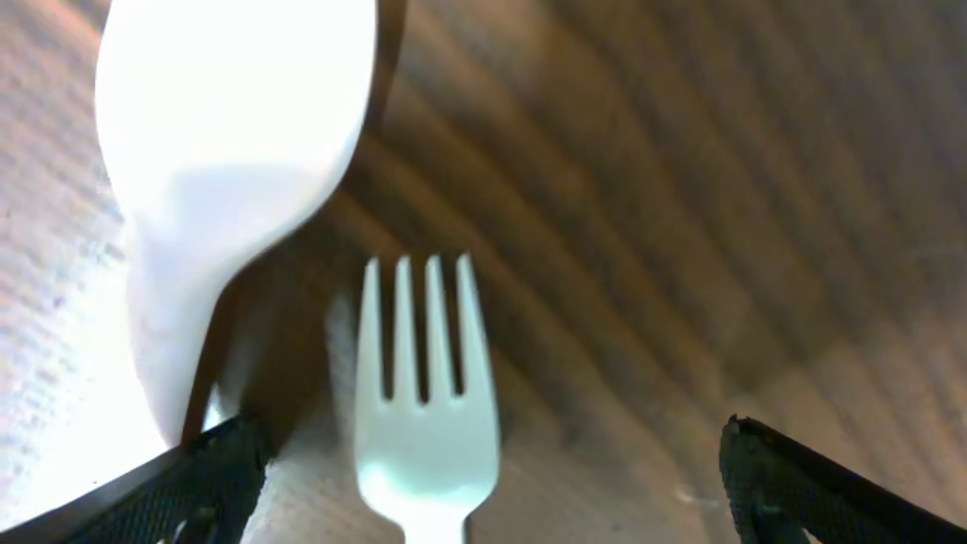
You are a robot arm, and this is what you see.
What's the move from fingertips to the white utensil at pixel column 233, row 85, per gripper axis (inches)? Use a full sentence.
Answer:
The end effector reaches the white utensil at pixel column 233, row 85 with its fingertips after moving 1.4 in to the left, 2.6 in up and 0.2 in forward.
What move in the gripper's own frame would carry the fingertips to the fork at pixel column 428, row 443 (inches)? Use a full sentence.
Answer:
The gripper-frame move from the fingertips to the fork is 0.4 in to the left, 0.2 in up and 0.2 in back.
